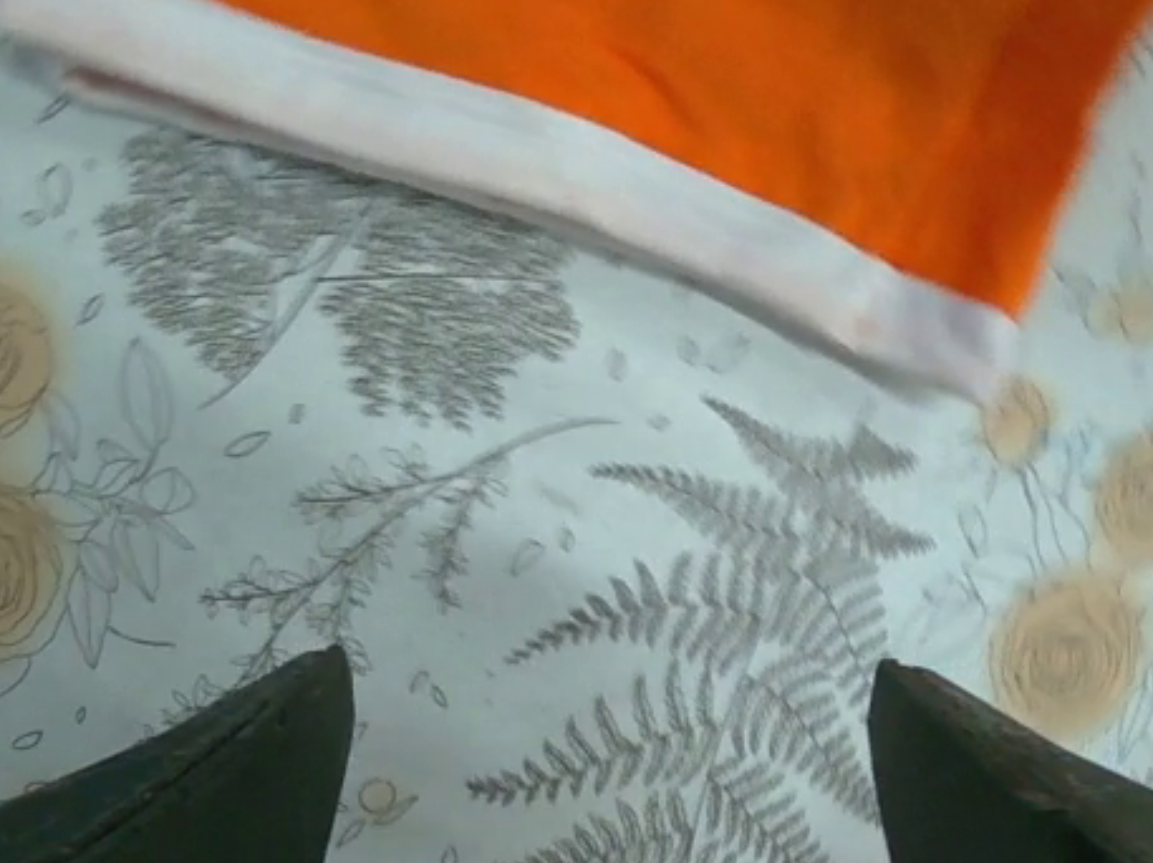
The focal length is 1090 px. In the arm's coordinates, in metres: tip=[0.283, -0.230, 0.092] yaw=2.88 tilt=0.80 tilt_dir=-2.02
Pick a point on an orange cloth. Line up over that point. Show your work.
Orange cloth: pixel (869, 76)
Spot straight below the gripper: (541, 611)
Error right in the picture ≈ 0.063 m
Error up in the picture ≈ 0.108 m
Picture right, in the arm's axes = (cos(yaw), sin(yaw)) = (cos(2.88), sin(2.88)) = (-0.966, 0.259)
Picture up, in the arm's axes = (-sin(yaw), cos(yaw)) = (-0.259, -0.966)
Move = error right × picture right + error up × picture up = 0.063 × (-0.966, 0.259) + 0.108 × (-0.259, -0.966) = (-0.089, -0.088) m
New position = tip + move = (0.283, -0.230) + (-0.089, -0.088) = (0.194, -0.318) m
Distance to move = √((-0.089)² + (-0.088)²) = 0.125 m
Lined up before the move (within 0.02 m)? 0.125 ≥ 0.02, so no
